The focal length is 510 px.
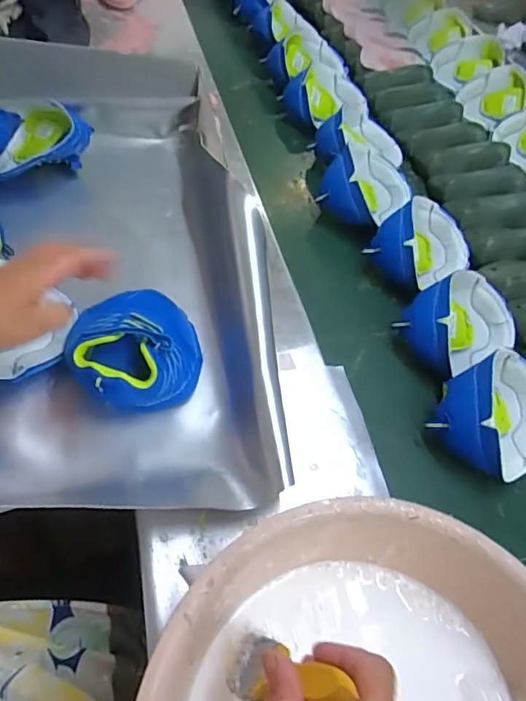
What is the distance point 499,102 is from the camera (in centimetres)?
110.3

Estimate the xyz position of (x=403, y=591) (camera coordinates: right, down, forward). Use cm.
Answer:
(11.7, 20.1, 42.2)

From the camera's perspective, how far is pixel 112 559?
1.882 feet

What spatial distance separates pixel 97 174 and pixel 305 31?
2.079ft

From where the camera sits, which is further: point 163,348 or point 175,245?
point 175,245

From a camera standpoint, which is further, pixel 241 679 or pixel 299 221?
pixel 299 221

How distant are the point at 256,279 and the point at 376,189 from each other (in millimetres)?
400

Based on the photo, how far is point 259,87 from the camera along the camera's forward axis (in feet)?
3.55

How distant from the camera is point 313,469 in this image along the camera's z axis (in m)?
0.53

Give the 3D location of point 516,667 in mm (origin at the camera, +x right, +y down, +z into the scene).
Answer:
(193, 242, 386)

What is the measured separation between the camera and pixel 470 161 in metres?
0.92

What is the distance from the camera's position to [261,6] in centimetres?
115.1

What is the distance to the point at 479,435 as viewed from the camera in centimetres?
55.0

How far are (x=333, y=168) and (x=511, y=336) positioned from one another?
0.37 metres

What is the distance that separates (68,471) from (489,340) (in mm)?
576

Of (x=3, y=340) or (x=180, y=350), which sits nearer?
(x=3, y=340)

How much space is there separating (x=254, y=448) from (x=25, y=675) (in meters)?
0.26

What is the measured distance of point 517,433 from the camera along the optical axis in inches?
24.59

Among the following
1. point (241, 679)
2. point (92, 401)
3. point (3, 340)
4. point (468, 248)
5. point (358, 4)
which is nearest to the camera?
point (241, 679)

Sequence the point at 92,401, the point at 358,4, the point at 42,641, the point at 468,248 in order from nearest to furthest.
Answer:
the point at 42,641, the point at 92,401, the point at 468,248, the point at 358,4

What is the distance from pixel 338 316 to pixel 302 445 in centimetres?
25.0

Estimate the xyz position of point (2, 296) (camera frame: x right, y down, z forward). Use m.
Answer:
(-0.197, -0.041, 0.383)

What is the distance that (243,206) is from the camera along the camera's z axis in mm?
616
